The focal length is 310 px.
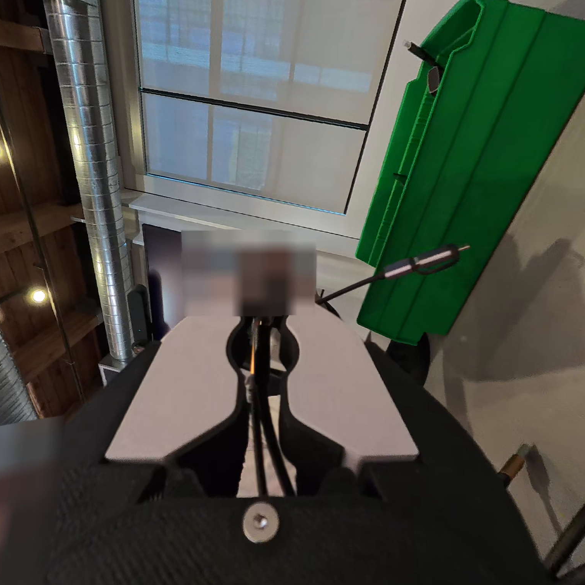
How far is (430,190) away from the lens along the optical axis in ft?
0.944

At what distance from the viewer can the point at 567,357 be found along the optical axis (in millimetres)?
200

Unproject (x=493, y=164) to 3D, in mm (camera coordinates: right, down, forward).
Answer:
(163, -105, 278)

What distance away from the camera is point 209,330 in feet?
0.321

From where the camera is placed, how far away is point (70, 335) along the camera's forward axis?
3.092 m

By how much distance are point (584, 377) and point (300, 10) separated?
3.017 m

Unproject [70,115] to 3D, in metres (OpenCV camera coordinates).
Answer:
(-1.623, -1.284, 2.160)

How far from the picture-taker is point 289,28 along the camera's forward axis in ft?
7.922

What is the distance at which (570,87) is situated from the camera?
252mm

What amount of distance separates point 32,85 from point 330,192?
2557 millimetres

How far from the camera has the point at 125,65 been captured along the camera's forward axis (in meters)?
2.604

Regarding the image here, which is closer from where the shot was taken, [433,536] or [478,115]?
[433,536]

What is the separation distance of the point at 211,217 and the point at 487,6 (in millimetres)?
2861

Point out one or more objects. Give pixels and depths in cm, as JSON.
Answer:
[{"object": "green bin", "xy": [476, 161], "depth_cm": 27.6}]

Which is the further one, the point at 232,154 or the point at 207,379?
the point at 232,154

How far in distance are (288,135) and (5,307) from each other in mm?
2926

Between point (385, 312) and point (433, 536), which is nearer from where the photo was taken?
point (433, 536)

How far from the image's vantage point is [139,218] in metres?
3.038
